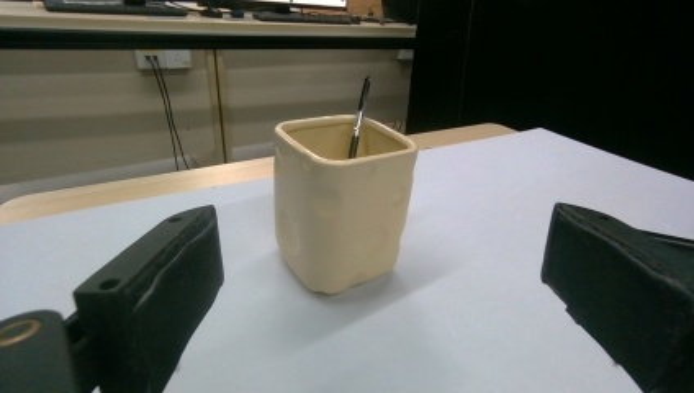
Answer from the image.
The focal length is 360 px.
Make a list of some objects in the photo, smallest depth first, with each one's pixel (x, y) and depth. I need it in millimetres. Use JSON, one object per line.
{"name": "beige ceramic cup", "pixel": [339, 220], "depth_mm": 221}
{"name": "black pen", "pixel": [365, 89], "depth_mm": 288}
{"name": "black cable", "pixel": [154, 63], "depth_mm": 1199}
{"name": "white power outlet", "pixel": [180, 58], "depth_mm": 1242}
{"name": "black keyboard", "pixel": [274, 17], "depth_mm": 1513}
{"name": "white power outlet", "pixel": [403, 54], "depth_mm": 1815}

